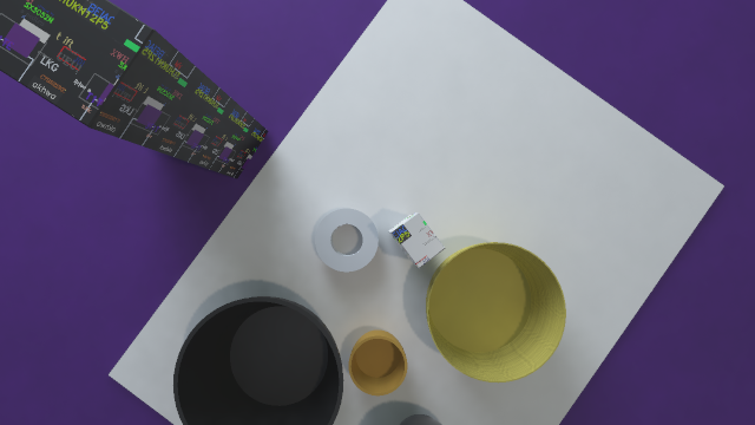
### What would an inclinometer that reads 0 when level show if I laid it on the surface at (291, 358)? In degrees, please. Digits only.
0

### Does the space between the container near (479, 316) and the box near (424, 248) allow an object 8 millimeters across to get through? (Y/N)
Y

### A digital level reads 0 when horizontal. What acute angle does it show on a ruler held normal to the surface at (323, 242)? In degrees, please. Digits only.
89

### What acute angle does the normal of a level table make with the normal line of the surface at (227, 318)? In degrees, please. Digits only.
76

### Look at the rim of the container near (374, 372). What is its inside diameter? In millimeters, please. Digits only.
51

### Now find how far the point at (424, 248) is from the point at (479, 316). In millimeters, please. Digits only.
132

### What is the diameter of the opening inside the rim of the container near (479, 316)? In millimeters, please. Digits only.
121

